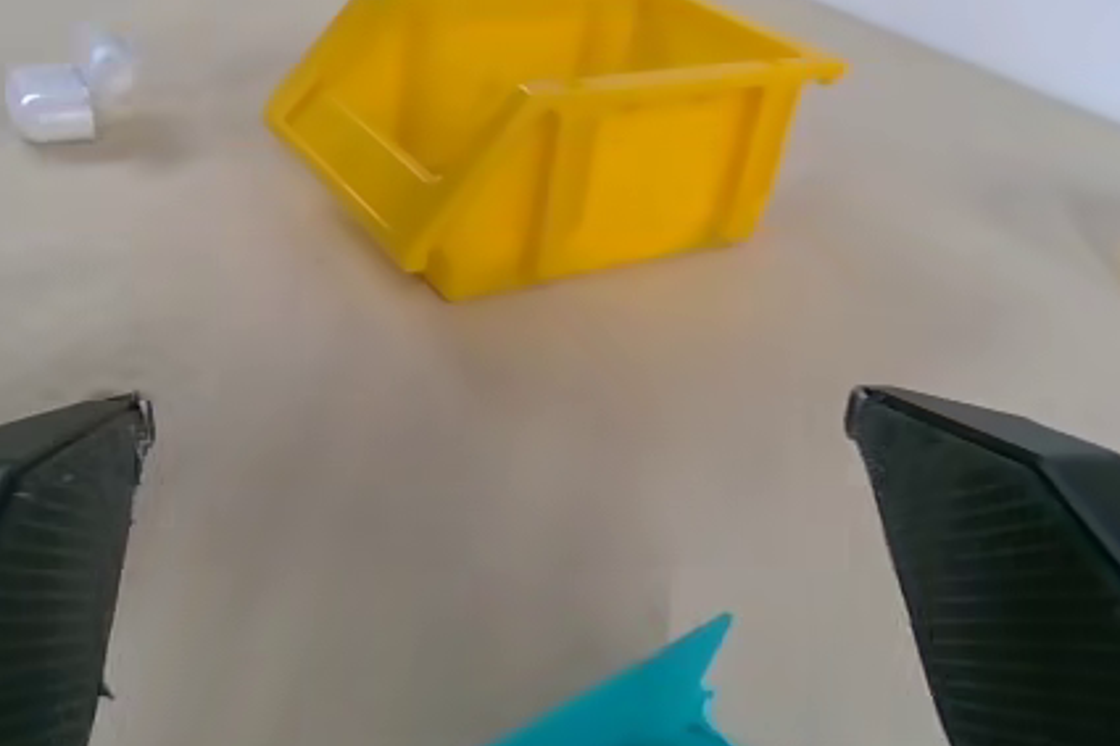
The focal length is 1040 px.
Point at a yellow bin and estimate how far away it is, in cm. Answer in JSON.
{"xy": [525, 133], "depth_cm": 33.6}
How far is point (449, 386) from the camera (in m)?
0.329
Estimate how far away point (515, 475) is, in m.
0.295
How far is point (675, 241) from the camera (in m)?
0.407
